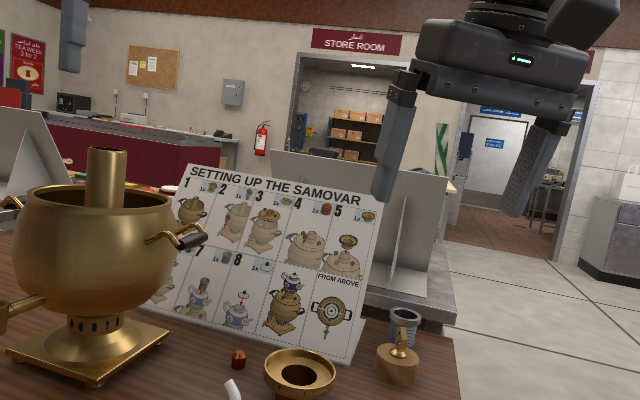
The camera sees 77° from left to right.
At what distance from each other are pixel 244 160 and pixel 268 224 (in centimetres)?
526.1

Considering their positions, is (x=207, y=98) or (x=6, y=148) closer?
(x=6, y=148)

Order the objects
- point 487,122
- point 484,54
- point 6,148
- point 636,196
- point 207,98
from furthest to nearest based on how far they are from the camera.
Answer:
1. point 487,122
2. point 207,98
3. point 636,196
4. point 6,148
5. point 484,54

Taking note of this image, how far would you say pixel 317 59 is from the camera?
552.5 cm

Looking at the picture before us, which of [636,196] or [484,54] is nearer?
[484,54]

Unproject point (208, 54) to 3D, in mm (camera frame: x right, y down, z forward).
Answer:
(-1621, -2115, 5867)

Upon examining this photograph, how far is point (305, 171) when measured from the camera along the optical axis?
98.0 cm

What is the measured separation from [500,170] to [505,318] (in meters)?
7.276

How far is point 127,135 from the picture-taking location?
3384 mm

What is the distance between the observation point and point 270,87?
567.8 cm

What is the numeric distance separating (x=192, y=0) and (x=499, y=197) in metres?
7.587

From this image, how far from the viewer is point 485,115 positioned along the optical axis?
9.411m

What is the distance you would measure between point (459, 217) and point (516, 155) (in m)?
2.865

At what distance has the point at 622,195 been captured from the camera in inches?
174.58

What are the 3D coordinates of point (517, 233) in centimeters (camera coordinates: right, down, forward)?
(328.6, 55.7, 671.3)

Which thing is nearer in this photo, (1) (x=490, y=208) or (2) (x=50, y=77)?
(2) (x=50, y=77)

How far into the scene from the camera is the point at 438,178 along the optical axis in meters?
0.882

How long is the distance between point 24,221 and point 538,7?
1.841ft

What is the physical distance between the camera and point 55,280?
0.473 metres

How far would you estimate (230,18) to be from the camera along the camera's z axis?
5722 millimetres

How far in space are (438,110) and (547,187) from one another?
3.042 m

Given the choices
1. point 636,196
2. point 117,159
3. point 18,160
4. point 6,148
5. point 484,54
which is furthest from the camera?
point 636,196

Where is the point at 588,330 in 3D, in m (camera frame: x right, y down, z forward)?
(1.914, 0.931, 2.877)
